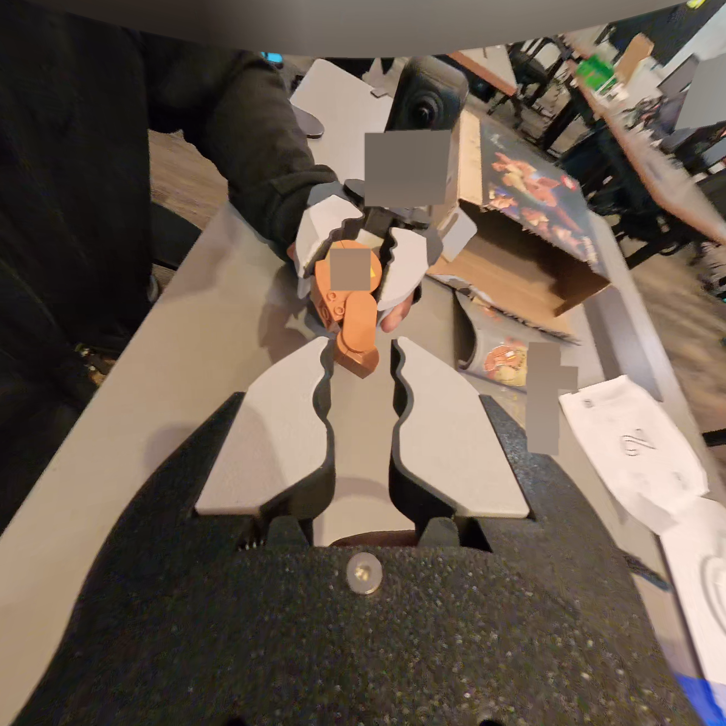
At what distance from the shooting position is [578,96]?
2770 millimetres

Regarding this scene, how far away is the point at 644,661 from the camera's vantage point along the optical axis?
44mm

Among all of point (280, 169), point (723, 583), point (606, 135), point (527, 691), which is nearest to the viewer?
point (527, 691)

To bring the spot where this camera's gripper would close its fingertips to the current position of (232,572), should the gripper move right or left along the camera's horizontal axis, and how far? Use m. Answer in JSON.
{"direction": "left", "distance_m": 0.021}

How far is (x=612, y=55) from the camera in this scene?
3679mm

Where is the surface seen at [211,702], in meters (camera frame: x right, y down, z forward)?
(-0.019, 0.042, 0.038)

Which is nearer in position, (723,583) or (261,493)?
(261,493)

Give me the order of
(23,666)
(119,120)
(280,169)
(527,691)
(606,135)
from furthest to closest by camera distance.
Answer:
(606,135)
(280,169)
(119,120)
(23,666)
(527,691)

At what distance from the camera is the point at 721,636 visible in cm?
31.6

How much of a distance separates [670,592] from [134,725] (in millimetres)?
496

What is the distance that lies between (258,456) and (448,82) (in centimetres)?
24.0

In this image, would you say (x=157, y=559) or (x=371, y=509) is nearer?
(x=157, y=559)

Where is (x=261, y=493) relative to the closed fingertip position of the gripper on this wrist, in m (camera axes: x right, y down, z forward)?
(-0.022, 0.038, -0.079)

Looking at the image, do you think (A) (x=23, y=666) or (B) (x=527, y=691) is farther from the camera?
(A) (x=23, y=666)

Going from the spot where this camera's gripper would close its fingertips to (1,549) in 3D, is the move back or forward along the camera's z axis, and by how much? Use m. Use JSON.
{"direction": "forward", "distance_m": 0.024}

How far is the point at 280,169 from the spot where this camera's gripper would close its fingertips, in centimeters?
27.1

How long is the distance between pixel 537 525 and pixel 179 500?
0.240ft

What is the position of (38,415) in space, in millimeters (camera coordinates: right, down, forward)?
(-209, 34, 196)

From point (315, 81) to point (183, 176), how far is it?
1.17 metres

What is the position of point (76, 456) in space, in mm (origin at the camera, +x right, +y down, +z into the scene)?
(-185, 60, 197)

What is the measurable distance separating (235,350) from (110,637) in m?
0.24

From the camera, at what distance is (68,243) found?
0.19 m

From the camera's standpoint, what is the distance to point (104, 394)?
21.7 centimetres

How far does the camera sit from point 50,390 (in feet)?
0.66

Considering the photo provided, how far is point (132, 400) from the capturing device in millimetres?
222

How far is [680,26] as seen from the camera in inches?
136.84

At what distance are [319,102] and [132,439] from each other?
1.904 feet
